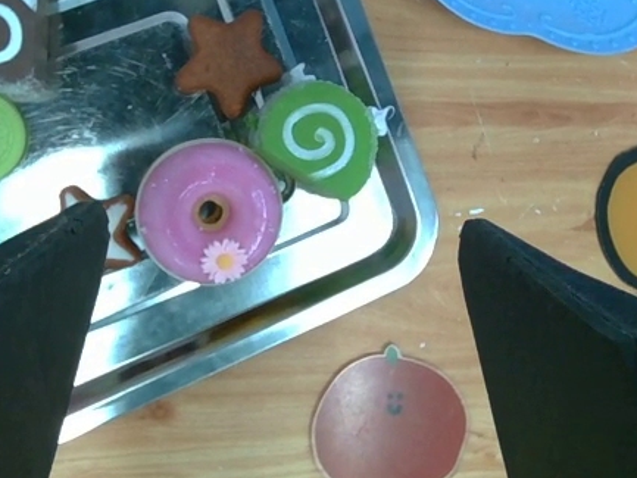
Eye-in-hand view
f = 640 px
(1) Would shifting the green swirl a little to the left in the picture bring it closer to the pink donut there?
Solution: yes
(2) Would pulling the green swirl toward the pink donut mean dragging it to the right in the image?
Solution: no
